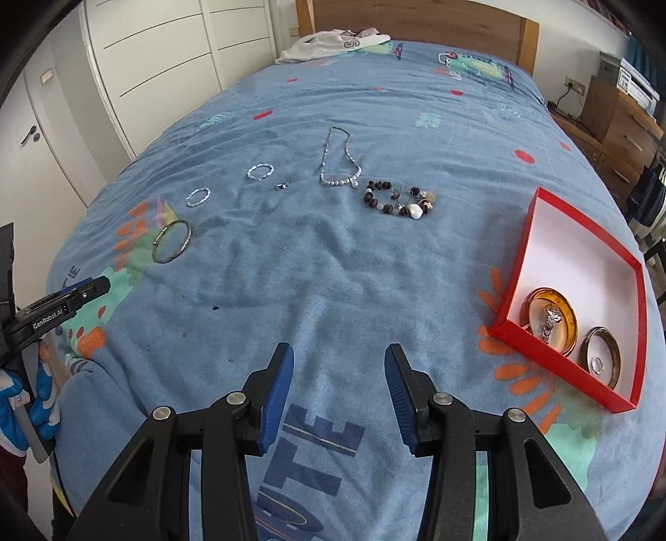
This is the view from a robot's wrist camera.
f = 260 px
Ranking point <287, 375> and point <460, 287> by depth, the farther comes out as point <460, 287>.
Between point <540, 358> and point <435, 101>, the one that comes first in depth is point <540, 358>.
The distance separating point <287, 375> and point <460, 287> is roughly 17 centimetres.
In this image, the depth of point <342, 309> is roughly 21 centimetres.
The nearer to the camera, of point <207, 173> and point <554, 302>, is point <554, 302>.
The 3D distance between point <554, 302> and point <342, 309> comes to 21 centimetres.
The distance from point <540, 358> to point <435, 101> is 61 centimetres.
